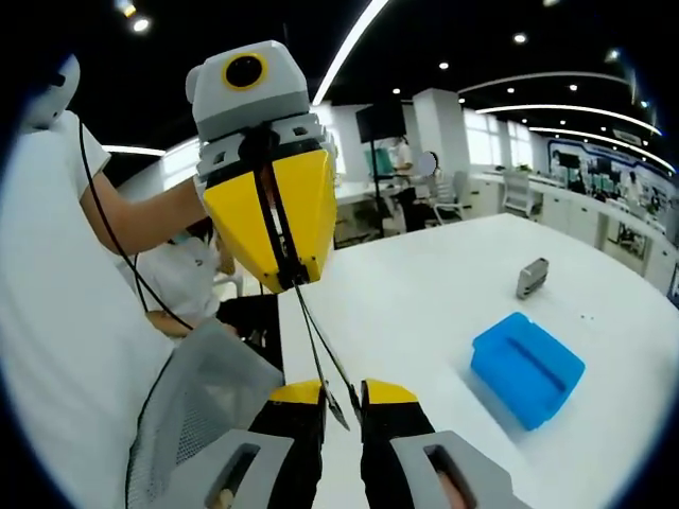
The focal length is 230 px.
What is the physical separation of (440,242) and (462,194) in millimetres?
1724

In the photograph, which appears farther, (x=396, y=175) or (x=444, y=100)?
(x=444, y=100)

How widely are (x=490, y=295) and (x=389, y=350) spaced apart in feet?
0.889

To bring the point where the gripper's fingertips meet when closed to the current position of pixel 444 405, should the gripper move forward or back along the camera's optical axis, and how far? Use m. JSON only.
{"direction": "forward", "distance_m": 0.114}

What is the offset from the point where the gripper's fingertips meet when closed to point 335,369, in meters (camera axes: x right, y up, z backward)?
(-0.014, -0.096, -0.211)

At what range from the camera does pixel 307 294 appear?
1.843 ft

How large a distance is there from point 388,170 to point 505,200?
1915mm

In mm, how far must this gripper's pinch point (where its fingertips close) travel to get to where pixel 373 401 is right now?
47

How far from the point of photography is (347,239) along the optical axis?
2.908m

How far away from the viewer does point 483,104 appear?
11.118 ft

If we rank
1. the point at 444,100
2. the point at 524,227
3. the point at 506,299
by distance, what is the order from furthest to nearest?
the point at 444,100
the point at 524,227
the point at 506,299

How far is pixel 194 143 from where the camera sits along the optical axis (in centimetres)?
325.1

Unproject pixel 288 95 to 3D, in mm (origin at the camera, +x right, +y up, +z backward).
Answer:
(-34, 110, -106)

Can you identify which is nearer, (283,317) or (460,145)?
(283,317)

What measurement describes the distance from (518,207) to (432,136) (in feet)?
7.183

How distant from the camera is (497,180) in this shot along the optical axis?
2416 mm

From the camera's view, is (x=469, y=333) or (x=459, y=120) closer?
(x=469, y=333)

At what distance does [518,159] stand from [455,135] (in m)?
2.785

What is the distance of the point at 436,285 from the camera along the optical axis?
0.495 meters

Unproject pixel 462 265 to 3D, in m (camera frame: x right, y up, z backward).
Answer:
(0.329, 0.016, -0.555)

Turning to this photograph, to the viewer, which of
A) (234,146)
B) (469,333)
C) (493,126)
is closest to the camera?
(234,146)

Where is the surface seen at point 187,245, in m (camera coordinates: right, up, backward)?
(-0.545, 0.091, -0.651)

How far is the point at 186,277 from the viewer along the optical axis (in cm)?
66.1

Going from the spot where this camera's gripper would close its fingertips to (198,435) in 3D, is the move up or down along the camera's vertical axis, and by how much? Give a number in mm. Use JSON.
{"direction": "down", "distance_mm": 122}

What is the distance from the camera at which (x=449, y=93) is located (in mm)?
2859

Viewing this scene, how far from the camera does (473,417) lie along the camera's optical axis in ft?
0.684

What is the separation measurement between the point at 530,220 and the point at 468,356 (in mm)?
2880
